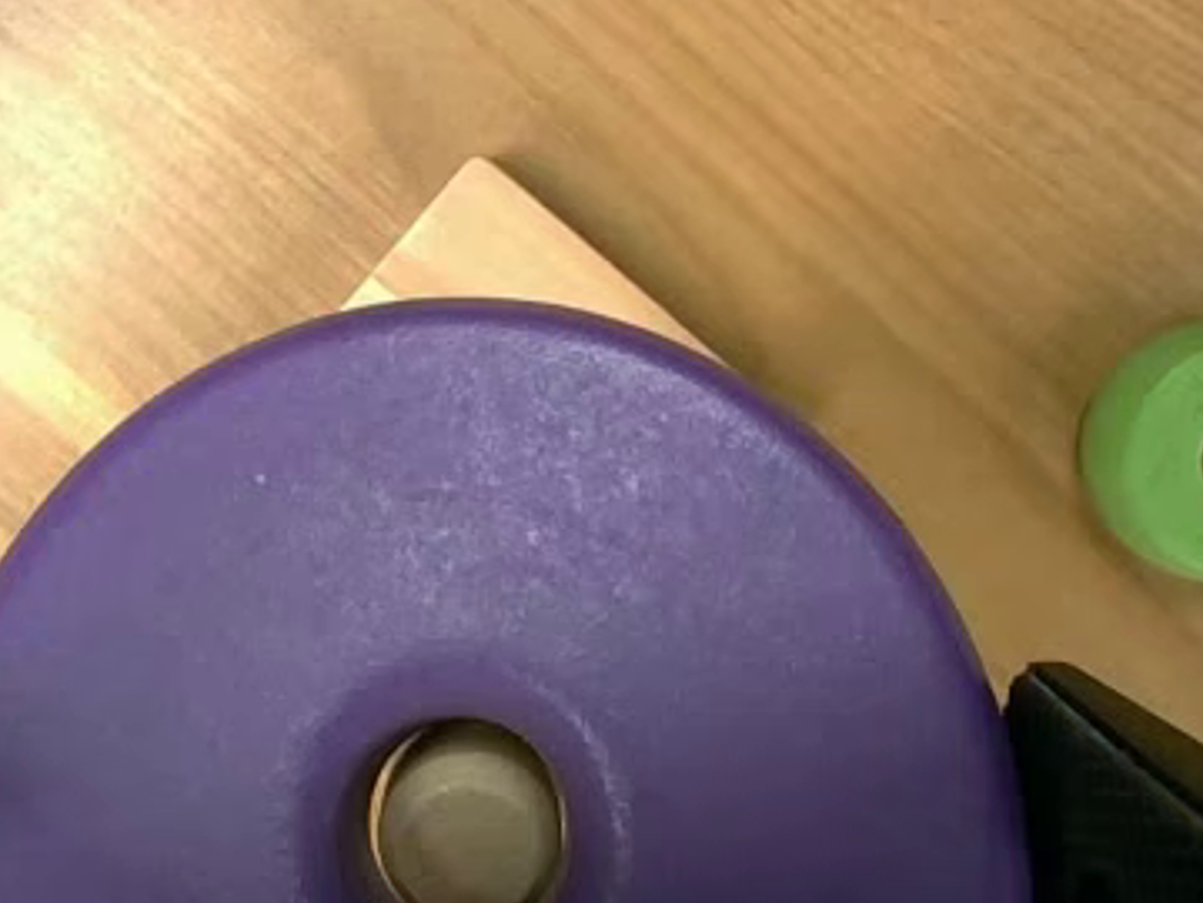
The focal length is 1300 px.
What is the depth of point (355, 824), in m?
0.087
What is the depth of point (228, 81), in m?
0.280
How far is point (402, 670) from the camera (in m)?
0.085
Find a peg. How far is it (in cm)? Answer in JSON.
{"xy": [466, 827], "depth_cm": 8.9}
